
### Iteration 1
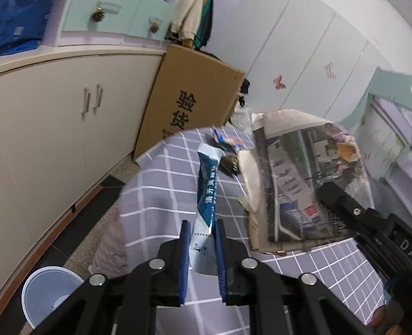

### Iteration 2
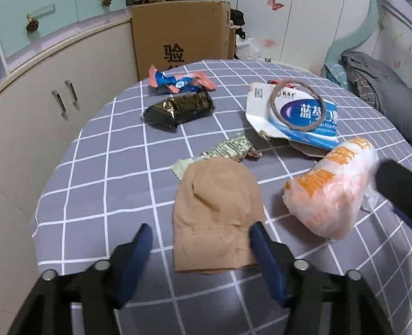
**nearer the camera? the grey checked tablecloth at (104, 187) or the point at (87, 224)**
The point at (87, 224)

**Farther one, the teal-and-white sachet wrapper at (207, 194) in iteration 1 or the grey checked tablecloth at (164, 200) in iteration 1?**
The grey checked tablecloth

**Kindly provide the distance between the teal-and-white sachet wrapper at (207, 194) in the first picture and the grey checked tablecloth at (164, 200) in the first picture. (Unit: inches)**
3.8 inches

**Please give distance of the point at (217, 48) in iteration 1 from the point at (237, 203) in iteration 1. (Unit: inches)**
62.5 inches

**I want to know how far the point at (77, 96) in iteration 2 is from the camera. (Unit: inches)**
22.9 inches

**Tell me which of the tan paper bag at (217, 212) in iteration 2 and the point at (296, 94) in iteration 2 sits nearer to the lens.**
The tan paper bag at (217, 212) in iteration 2

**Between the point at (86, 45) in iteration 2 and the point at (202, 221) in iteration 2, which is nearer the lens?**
The point at (202, 221) in iteration 2

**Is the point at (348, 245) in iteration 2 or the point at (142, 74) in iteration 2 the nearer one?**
The point at (348, 245) in iteration 2

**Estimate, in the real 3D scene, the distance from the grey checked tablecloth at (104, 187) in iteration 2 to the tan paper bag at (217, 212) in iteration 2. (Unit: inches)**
3.7 inches

